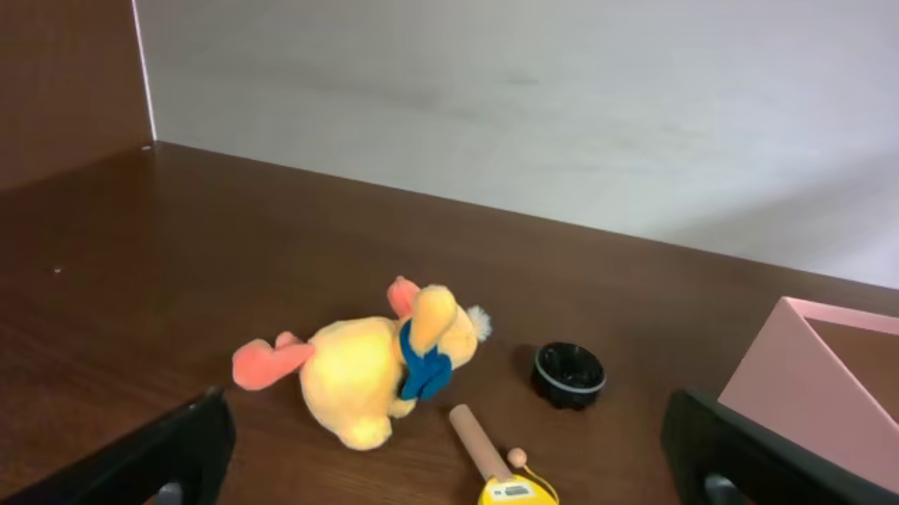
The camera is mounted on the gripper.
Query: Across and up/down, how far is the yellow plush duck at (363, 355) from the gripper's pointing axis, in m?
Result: left 0.051 metres / down 0.097 metres
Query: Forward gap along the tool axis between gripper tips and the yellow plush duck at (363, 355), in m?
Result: 0.141 metres
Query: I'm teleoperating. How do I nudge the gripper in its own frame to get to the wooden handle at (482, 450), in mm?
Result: right 19 millimetres / down 157 millimetres / forward 124 millimetres
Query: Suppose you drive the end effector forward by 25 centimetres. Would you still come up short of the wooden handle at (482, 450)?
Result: no
